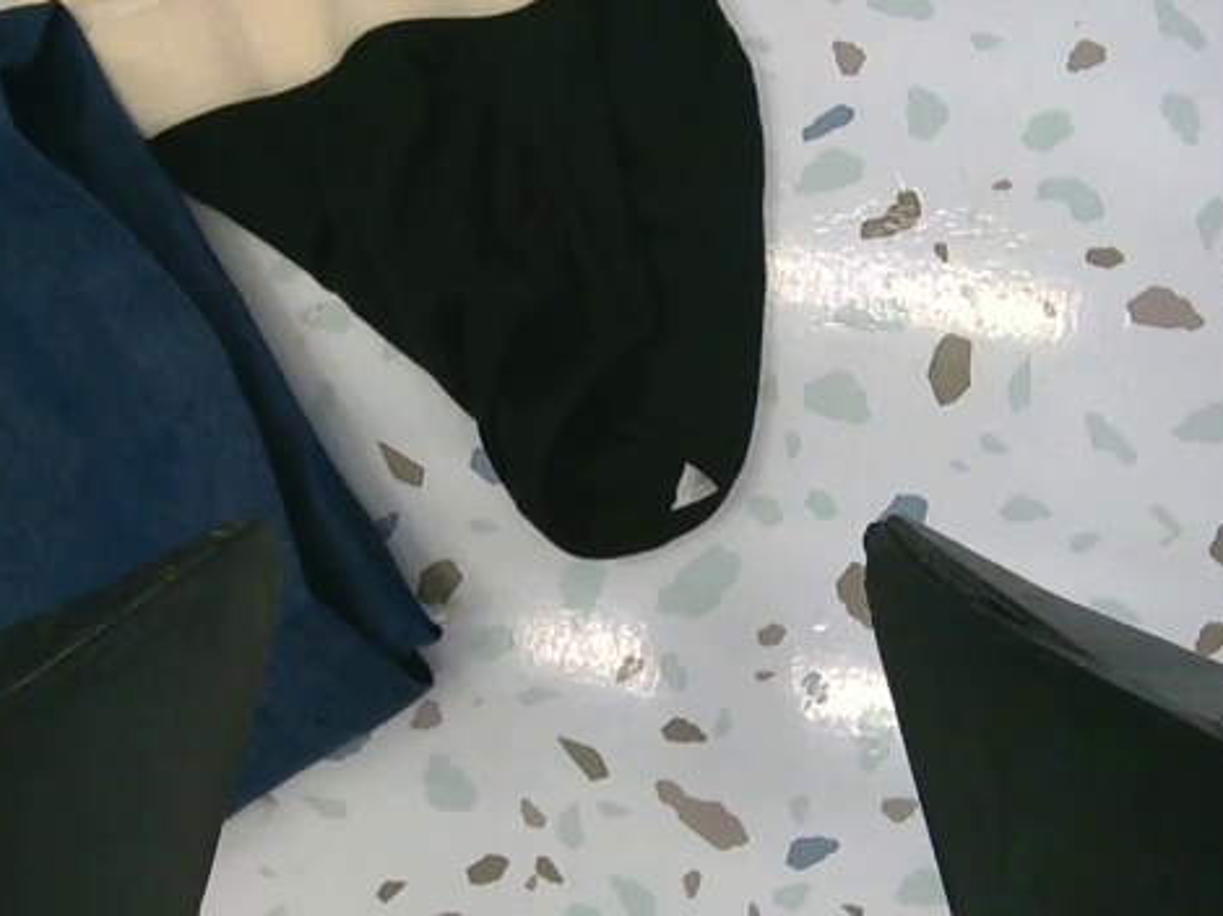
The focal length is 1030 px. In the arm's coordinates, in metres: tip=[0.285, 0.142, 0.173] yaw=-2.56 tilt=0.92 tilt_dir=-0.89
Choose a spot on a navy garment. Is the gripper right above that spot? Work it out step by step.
Navy garment: at (1, 383)
Where the gripper would land: (637, 491)
Gap right in the picture ≈ -0.192 m
Gap up in the picture ≈ 0.032 m
Picture right, in the arm's axes = (cos(yaw), sin(yaw)) = (cos(-2.56), sin(-2.56)) = (-0.836, -0.549)
Picture up, in the arm's axes = (-sin(yaw), cos(yaw)) = (0.549, -0.836)
Move = gap right * picture right + gap up * picture up = -0.192 * (-0.836, -0.549) + 0.032 * (0.549, -0.836) = (0.178, 0.079) m
Goal = tip + move = (0.285, 0.142) + (0.178, 0.079) = (0.463, 0.221) m
Distance to move = sqrt(0.178^2 + 0.079^2) = 0.195 m
Lined up (within 0.02 m)? 0.195 >= 0.02, so no
